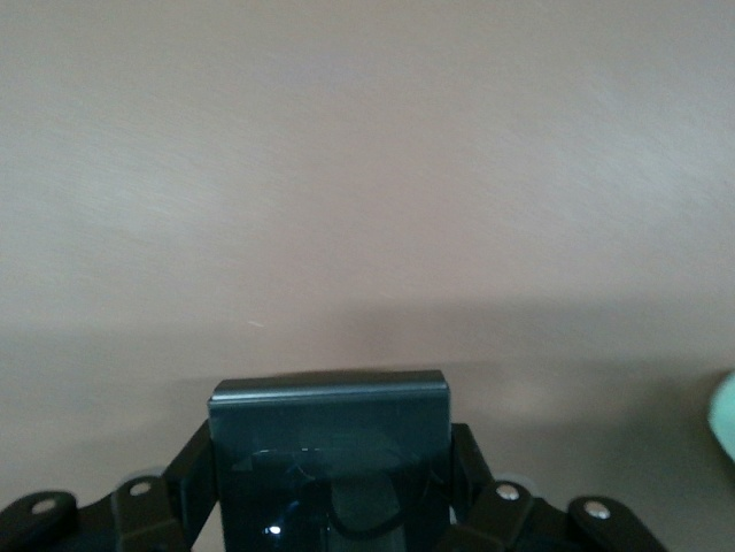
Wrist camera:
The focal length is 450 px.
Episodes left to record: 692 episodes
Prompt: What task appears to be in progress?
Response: The gripper is positioned over a mostly bare surface, but no specific task is evident.

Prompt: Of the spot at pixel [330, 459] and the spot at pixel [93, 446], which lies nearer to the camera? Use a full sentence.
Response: Weighing the spot at pixel [330, 459] against the spot at pixel [93, 446] for camera distance, the nearer is the spot at pixel [330, 459].

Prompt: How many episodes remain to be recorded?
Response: 692 episodes.

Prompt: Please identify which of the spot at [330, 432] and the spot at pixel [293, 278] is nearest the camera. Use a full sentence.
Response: In the comparison between the spot at [330, 432] and the spot at pixel [293, 278], the closer to the camera is the spot at [330, 432].

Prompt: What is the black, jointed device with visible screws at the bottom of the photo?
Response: A robotic gripper.

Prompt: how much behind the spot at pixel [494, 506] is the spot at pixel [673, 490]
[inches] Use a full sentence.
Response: From the camera, the spot at pixel [673, 490] is more distant than the spot at pixel [494, 506] by 3.1 inches.

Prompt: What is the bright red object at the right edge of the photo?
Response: The object at the right edge is teal, not red.

